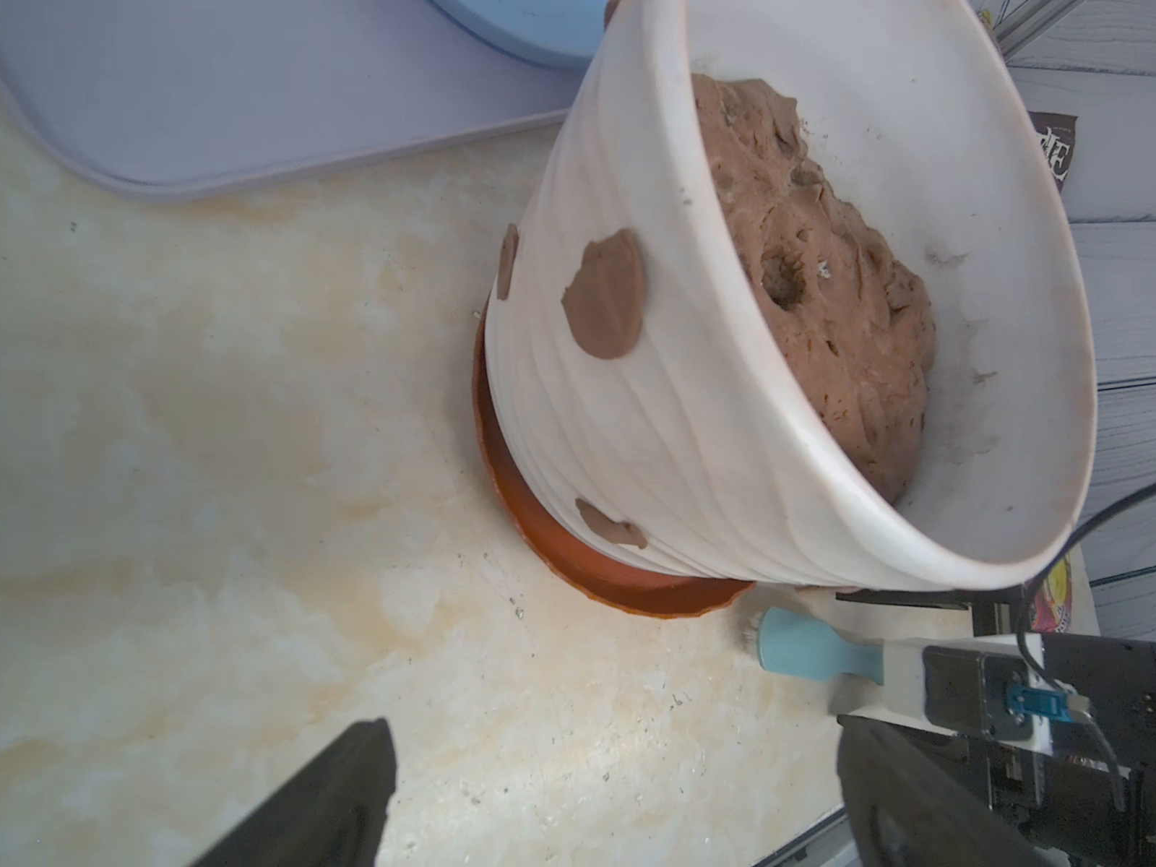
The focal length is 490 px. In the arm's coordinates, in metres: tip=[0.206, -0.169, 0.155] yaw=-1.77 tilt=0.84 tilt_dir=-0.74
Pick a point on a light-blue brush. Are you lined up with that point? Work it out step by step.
Light-blue brush: at (799, 648)
Spot straight below the gripper: (437, 638)
Error right in the picture ≈ 0.213 m
Error up in the picture ≈ -0.016 m
Picture right, in the arm's axes = (cos(yaw), sin(yaw)) = (cos(-1.77), sin(-1.77)) = (-0.198, -0.980)
Picture up, in the arm's axes = (-sin(yaw), cos(yaw)) = (0.980, -0.198)
Move = error right × picture right + error up × picture up = 0.213 × (-0.198, -0.980) + (-0.016) × (0.980, -0.198) = (-0.058, -0.206) m
Goal = tip + move = (0.206, -0.169) + (-0.058, -0.206) = (0.148, -0.375) m
Distance to move = √((-0.058)² + (-0.206)²) = 0.214 m
Lined up (within 0.02 m)? 0.214 ≥ 0.02, so no
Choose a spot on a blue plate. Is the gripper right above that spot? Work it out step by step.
Blue plate: at (549, 31)
Spot straight below the gripper: (437, 638)
Error right in the picture ≈ 0.036 m
Error up in the picture ≈ 0.314 m
Picture right, in the arm's axes = (cos(yaw), sin(yaw)) = (cos(-1.77), sin(-1.77)) = (-0.198, -0.980)
Picture up, in the arm's axes = (-sin(yaw), cos(yaw)) = (0.980, -0.198)
Move = error right × picture right + error up × picture up = 0.036 × (-0.198, -0.980) + 0.314 × (0.980, -0.198) = (0.301, -0.097) m
Goal = tip + move = (0.206, -0.169) + (0.301, -0.097) = (0.507, -0.266) m
Distance to move = √(0.301² + (-0.097)²) = 0.316 m
Lined up (within 0.02 m)? 0.316 ≥ 0.02, so no
